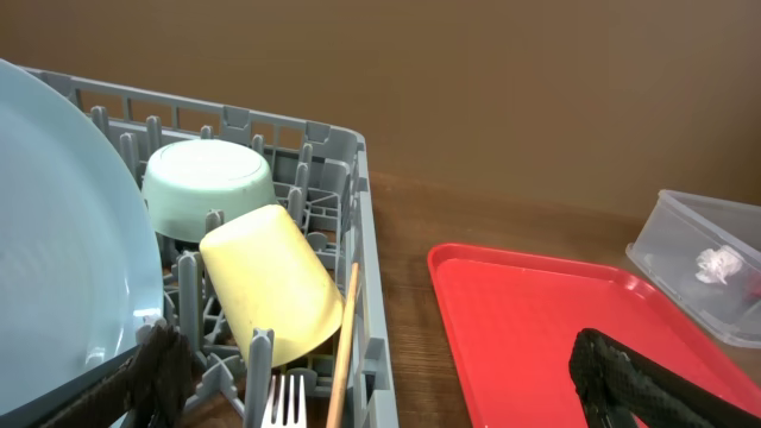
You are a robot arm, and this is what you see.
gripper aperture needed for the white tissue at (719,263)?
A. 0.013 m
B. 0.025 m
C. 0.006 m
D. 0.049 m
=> D
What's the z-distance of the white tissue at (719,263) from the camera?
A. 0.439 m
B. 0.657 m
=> A
